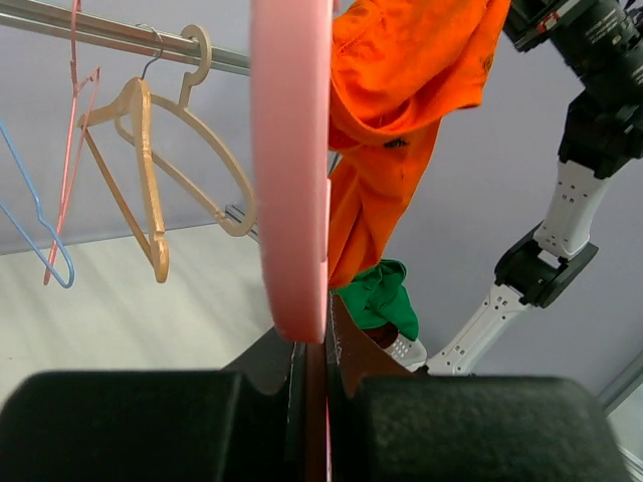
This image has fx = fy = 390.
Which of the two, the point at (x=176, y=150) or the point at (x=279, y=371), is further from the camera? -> the point at (x=176, y=150)
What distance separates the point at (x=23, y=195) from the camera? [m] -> 0.769 m
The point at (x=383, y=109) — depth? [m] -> 0.329 m
